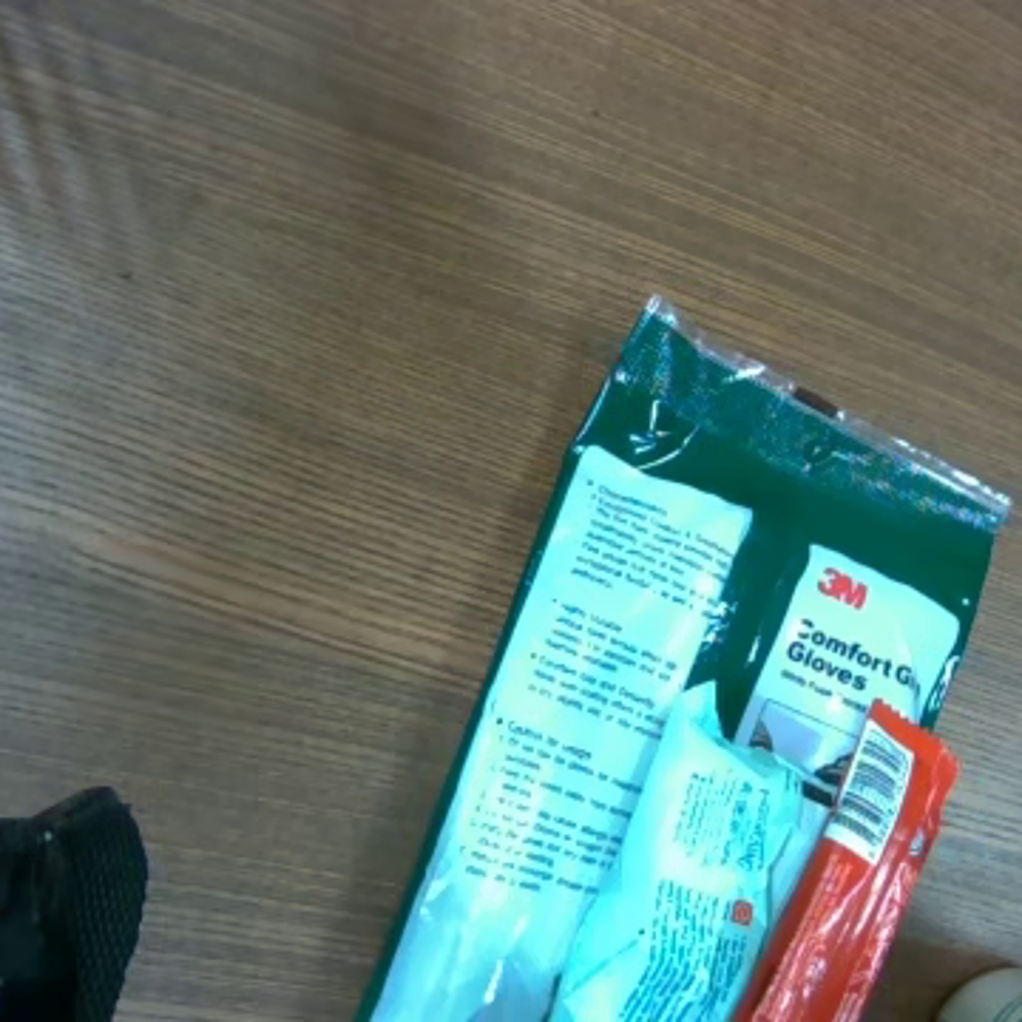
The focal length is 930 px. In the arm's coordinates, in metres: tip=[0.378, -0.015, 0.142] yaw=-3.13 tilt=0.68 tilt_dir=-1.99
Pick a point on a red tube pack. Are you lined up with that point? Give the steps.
Red tube pack: at (838, 924)
Spot straight below the gripper: (432, 728)
Offset right in the picture ≈ 0.091 m
Offset up in the picture ≈ -0.043 m
Picture right, in the arm's axes = (cos(yaw), sin(yaw)) = (cos(-3.13), sin(-3.13)) = (-1.000, -0.012)
Picture up, in the arm's axes = (-sin(yaw), cos(yaw)) = (0.012, -1.000)
Move = offset right × picture right + offset up × picture up = 0.091 × (-1.000, -0.012) + (-0.043) × (0.012, -1.000) = (-0.092, 0.042) m
Target = tip + move = (0.378, -0.015) + (-0.092, 0.042) = (0.286, 0.027) m
Length of the move = √((-0.092)² + 0.042²) = 0.101 m
Lined up (within 0.02 m)? 0.101 ≥ 0.02, so no
